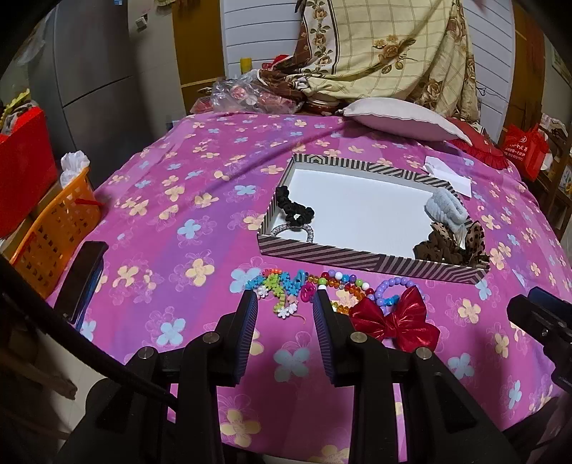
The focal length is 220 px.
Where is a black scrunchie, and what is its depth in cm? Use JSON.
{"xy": [292, 208], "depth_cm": 31.1}
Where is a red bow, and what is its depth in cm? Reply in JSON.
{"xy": [406, 326], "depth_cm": 18.8}
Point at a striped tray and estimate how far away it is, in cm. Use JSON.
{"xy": [271, 245], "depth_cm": 26.8}
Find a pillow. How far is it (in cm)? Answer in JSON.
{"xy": [396, 116], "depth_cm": 47.9}
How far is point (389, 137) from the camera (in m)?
0.583
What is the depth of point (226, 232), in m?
0.316
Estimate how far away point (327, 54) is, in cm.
77.7
